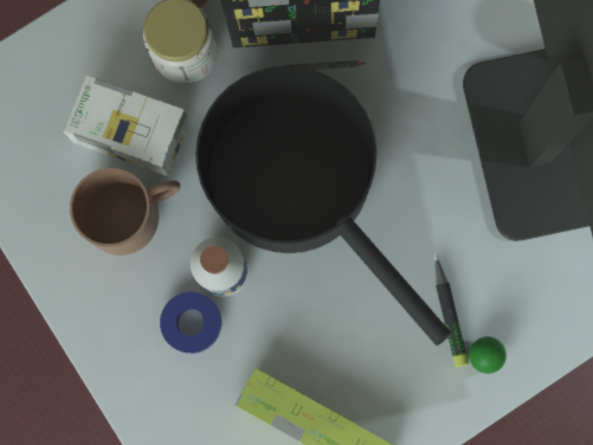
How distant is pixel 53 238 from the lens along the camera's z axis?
4.941 ft

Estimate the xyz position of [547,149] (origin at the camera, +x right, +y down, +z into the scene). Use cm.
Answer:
(27.7, -8.0, 139.5)

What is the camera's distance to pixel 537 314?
1480 mm

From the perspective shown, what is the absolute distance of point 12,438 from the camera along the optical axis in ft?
7.657

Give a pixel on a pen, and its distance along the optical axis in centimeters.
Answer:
(330, 65), 152.0 centimeters

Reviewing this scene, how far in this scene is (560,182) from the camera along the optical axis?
1491mm

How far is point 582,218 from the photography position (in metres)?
1.485

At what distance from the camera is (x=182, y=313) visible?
1.488m

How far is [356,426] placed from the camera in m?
1.427

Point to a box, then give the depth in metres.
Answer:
(316, 426), 1.428 metres

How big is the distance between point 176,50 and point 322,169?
22.5cm

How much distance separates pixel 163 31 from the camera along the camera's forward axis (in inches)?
56.32

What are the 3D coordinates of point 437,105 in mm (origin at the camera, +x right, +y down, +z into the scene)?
(169, -140, 1518)

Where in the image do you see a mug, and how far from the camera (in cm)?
(117, 210), 150.5 cm
